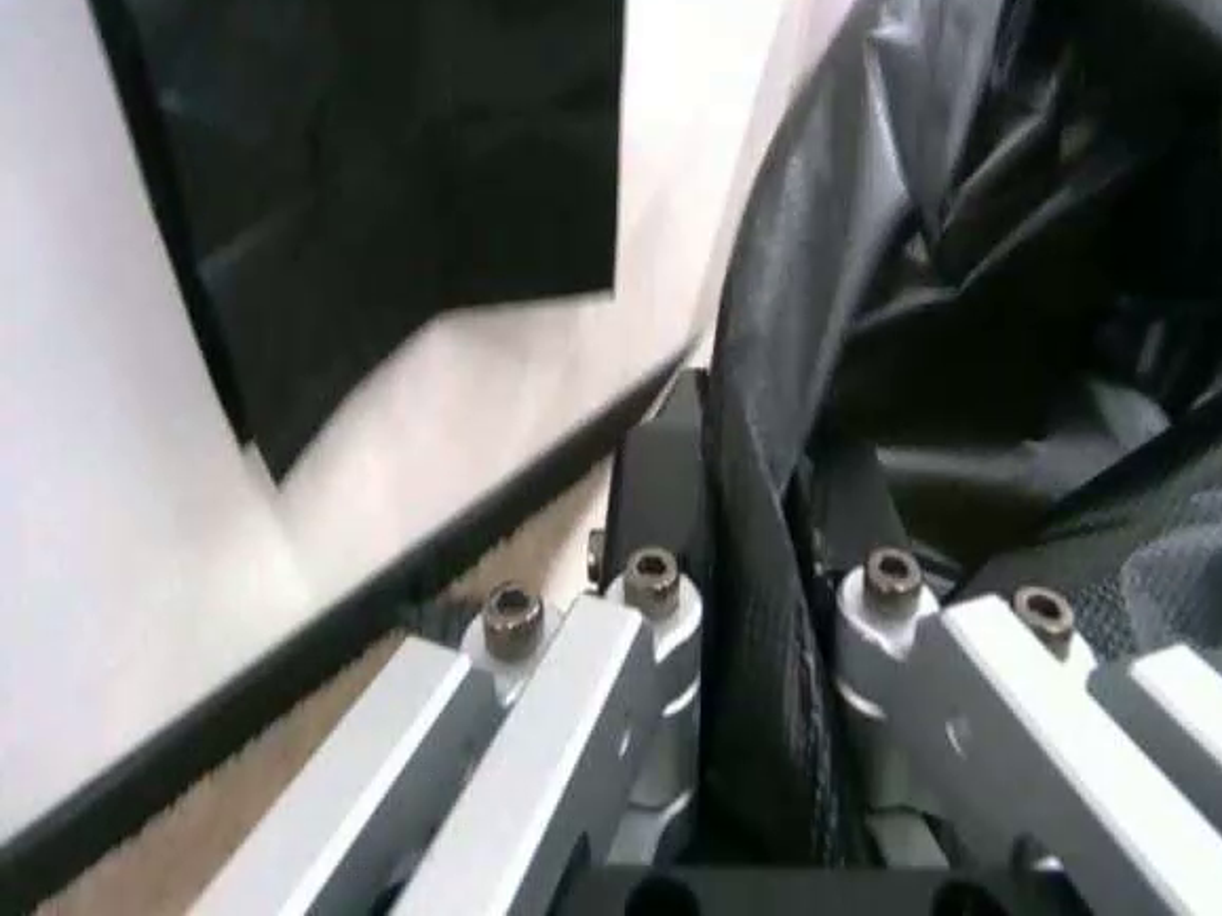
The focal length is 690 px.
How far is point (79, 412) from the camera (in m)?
0.361
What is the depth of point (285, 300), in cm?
37.9
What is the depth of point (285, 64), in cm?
34.3
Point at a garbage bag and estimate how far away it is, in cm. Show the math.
Position in the image: (372, 91)
Edges: (150, 186), (615, 186)
Span in the image = 615 - 150 = 465 px
True span ≈ 28.3 cm
Depth = focal length × true span / span in the image = 690 × 28.3 / 465 = 42.0 cm
